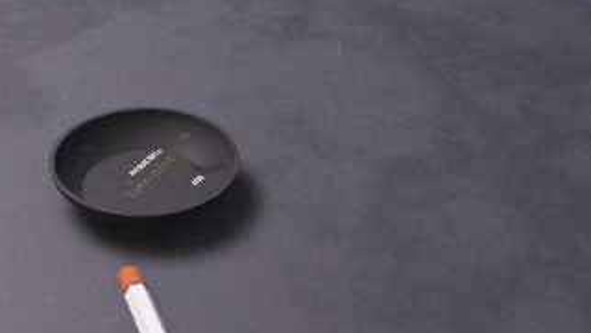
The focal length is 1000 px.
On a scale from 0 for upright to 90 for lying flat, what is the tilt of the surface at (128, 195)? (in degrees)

90

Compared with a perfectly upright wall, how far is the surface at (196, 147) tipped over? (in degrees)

43

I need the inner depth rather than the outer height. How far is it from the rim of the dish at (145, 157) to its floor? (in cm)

1.5

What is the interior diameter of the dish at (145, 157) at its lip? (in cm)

7.8

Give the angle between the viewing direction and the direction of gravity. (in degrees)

55

